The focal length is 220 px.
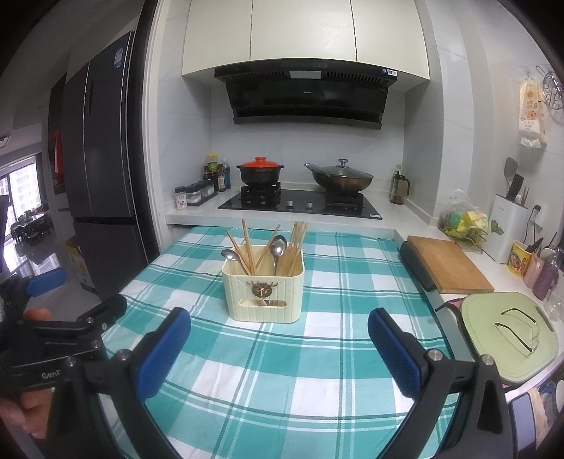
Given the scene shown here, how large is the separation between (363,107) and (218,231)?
3.169 ft

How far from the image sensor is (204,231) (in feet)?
2.790

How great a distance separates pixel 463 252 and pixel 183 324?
31.69 inches

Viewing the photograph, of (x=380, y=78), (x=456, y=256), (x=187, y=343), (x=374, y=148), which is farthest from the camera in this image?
(x=374, y=148)

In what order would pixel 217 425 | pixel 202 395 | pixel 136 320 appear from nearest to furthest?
pixel 217 425 < pixel 202 395 < pixel 136 320

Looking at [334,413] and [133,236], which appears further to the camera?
[133,236]

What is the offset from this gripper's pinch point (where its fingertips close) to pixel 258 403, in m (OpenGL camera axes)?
(-0.031, -0.210, -0.142)

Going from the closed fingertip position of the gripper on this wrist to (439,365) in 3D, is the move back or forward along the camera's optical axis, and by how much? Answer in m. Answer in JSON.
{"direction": "back", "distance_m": 0.071}

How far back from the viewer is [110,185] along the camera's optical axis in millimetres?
837

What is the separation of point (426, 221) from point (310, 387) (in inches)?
34.99

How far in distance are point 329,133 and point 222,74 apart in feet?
2.283

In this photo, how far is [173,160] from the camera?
0.906m

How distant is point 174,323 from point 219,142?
1.398 meters

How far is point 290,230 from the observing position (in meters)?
0.836

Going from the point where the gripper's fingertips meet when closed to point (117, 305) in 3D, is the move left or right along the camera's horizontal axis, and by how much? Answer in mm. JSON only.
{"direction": "left", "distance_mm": 117}

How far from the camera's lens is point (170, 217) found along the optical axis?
90.6 cm

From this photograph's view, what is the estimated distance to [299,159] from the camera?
4.081 feet

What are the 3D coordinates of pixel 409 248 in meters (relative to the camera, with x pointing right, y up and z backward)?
(0.419, -0.014, -0.604)

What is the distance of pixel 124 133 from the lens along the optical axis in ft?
2.291

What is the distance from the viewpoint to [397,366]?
77 millimetres

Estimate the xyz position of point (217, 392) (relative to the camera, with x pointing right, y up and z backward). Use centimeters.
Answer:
(-9.8, -23.9, -28.3)

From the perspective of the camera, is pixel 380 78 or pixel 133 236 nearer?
pixel 380 78

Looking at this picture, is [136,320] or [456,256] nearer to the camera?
[136,320]

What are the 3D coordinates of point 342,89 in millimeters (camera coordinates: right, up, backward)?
(328, 787, -861)

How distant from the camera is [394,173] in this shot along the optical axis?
1159 millimetres

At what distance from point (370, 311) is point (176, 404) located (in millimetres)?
441

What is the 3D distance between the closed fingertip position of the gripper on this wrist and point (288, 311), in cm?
30.7
